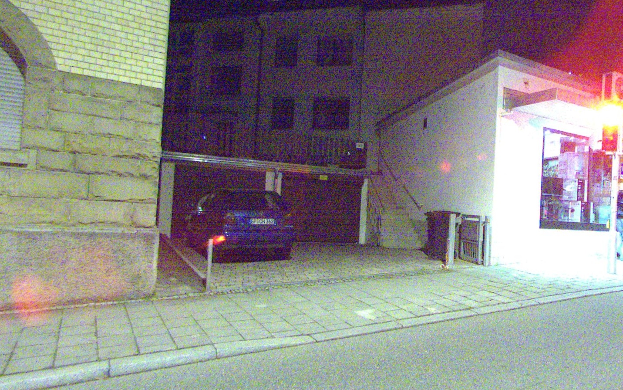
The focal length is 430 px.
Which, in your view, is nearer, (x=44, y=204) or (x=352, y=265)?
(x=44, y=204)

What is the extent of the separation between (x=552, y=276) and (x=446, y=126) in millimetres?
4669

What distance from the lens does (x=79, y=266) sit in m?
5.42

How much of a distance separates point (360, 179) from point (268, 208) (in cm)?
576

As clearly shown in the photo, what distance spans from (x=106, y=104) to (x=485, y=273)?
6465 millimetres

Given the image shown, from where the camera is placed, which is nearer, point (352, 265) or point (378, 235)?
point (352, 265)

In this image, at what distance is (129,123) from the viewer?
18.8 ft

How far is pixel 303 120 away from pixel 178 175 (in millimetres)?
7758

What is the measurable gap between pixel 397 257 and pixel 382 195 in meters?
5.63

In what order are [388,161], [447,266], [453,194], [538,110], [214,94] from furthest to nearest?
[214,94]
[388,161]
[453,194]
[538,110]
[447,266]

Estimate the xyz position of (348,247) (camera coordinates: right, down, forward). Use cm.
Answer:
(95, 126, 1065)

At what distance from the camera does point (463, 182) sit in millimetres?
9773

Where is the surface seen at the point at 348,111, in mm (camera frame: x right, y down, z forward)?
(1621, -3398, 18205)

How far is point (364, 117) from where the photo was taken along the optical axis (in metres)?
17.5

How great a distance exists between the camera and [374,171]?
1607 cm

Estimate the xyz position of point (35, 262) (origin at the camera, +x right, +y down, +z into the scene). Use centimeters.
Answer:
(-314, 75, 525)

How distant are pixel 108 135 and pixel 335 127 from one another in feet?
43.9

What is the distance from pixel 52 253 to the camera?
534cm

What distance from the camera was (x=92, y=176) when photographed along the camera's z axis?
5.54m

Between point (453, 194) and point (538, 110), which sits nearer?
point (538, 110)

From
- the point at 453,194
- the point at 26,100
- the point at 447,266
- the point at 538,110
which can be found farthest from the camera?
the point at 453,194

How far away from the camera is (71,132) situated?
5.44 m

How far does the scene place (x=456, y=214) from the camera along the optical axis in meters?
10.0
